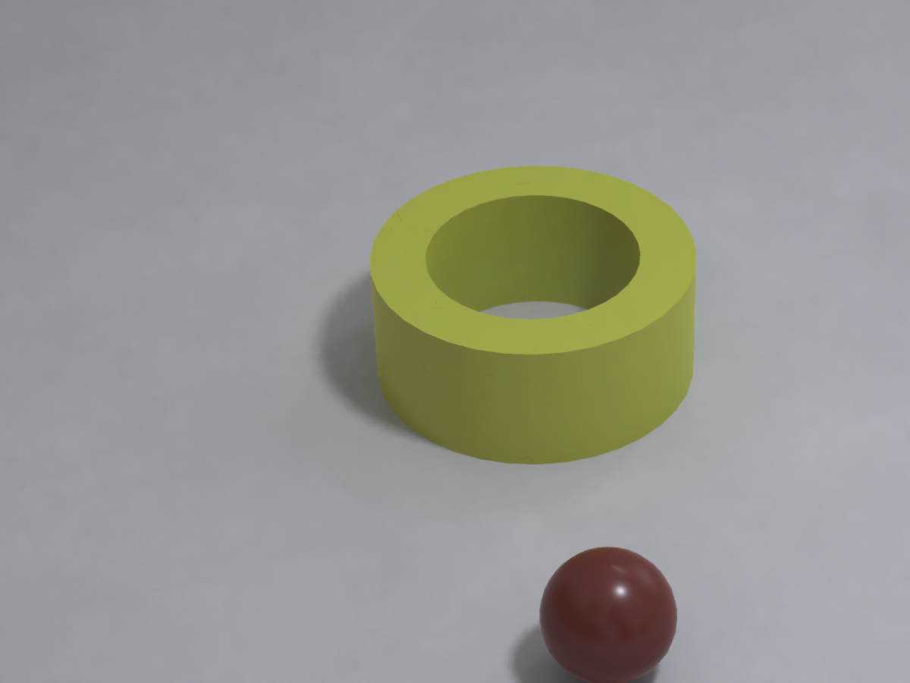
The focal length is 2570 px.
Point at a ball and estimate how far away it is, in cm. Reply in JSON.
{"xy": [608, 615], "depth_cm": 77.9}
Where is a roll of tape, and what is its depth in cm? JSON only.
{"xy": [540, 363], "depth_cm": 86.7}
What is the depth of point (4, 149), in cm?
106.8
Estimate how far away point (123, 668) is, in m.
0.820
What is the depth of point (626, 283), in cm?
93.8
